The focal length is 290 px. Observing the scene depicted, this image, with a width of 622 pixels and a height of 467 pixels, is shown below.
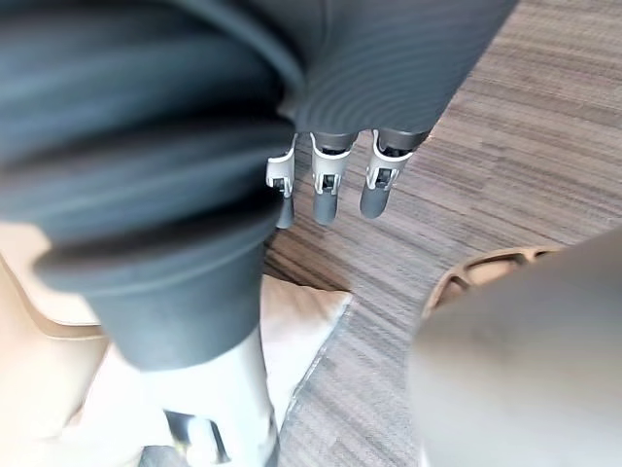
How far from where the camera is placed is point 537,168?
0.476m

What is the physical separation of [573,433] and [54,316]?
1.821 feet

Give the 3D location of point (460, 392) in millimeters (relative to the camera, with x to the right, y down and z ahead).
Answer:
(36, 34, 68)

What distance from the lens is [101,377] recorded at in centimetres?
47.4

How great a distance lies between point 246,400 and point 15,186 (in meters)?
0.056

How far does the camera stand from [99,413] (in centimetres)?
46.4

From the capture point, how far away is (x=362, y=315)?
0.595 meters

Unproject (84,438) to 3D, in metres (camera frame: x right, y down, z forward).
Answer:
(-0.397, 0.346, 0.526)

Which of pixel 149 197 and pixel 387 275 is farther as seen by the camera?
pixel 387 275

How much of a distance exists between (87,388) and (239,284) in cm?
59.7

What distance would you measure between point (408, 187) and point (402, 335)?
0.281 meters

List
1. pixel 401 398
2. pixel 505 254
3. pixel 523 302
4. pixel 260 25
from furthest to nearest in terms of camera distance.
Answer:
pixel 401 398 → pixel 505 254 → pixel 523 302 → pixel 260 25

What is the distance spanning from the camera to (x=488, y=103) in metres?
0.511

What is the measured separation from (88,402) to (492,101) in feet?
2.775

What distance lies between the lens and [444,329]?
7.7 centimetres

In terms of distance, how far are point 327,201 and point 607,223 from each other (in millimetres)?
505

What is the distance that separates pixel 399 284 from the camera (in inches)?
22.30

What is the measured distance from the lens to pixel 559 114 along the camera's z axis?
0.467 metres

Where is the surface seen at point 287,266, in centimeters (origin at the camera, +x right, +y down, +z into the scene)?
(-3.9, 4.6, 67.5)

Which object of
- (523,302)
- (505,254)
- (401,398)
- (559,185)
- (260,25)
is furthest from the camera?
(401,398)

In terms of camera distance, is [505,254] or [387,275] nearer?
[505,254]

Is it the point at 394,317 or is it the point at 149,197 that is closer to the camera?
the point at 149,197

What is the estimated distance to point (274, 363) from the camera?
1.696 feet
